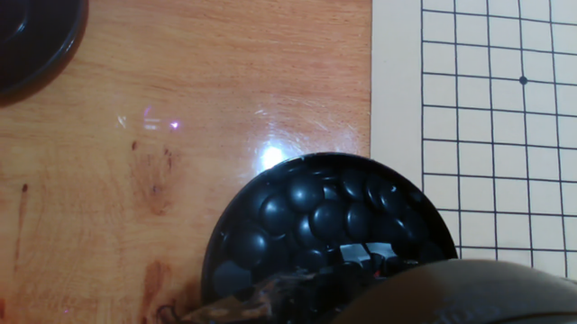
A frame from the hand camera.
1. What's the camera's distance to the spot at pixel column 215, row 98?
Roughly 25.9 centimetres.
2. What's the camera's distance to the spot at pixel column 513, row 133?
Roughly 27.3 centimetres.
3. What's the camera's distance to the spot at pixel column 251, row 138?
Roughly 25.8 centimetres.
4. What's the camera's distance to the spot at pixel column 510, row 95?
Roughly 27.7 centimetres.
